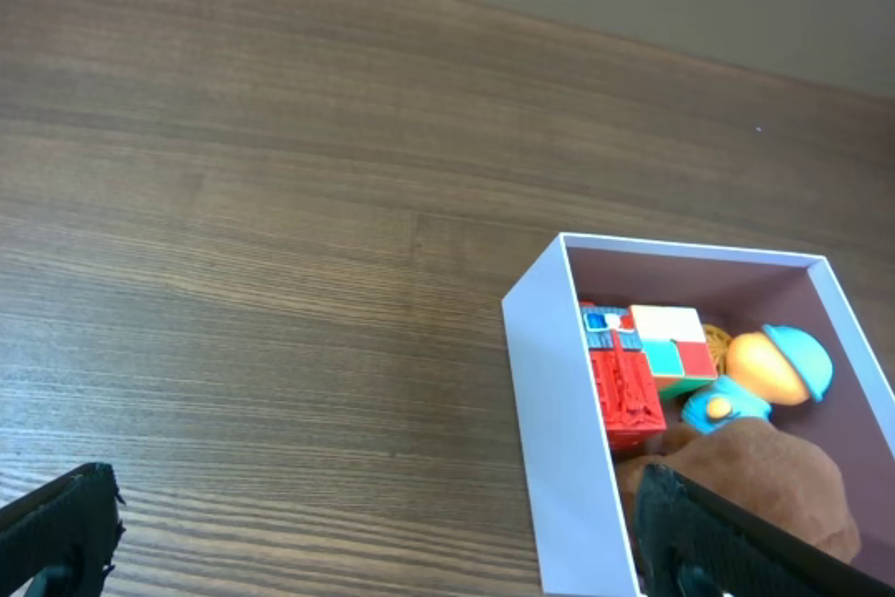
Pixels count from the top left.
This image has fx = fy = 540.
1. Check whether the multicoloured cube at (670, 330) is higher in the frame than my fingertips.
Yes
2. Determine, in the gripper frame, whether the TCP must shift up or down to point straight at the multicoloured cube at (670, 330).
Down
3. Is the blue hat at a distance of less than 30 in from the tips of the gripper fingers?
Yes
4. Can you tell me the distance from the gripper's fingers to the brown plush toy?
10.2 in
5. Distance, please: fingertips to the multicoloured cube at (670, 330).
12.3 in
